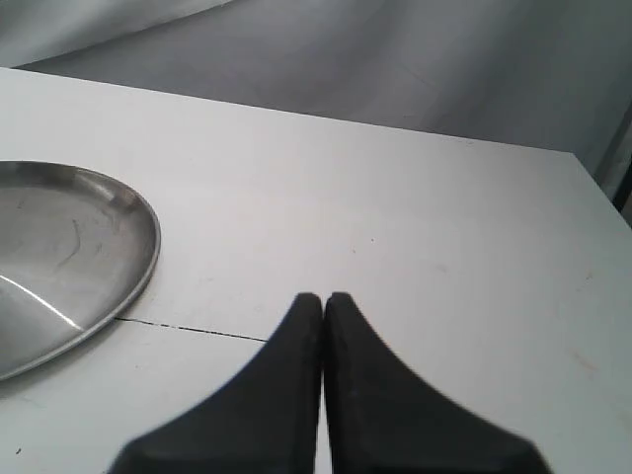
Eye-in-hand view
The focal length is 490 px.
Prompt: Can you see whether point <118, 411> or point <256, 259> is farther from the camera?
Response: Point <256, 259>

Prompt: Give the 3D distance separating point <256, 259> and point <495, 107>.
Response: Roughly 0.689 m

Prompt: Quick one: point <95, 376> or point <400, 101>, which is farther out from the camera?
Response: Point <400, 101>

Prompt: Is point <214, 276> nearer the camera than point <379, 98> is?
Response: Yes

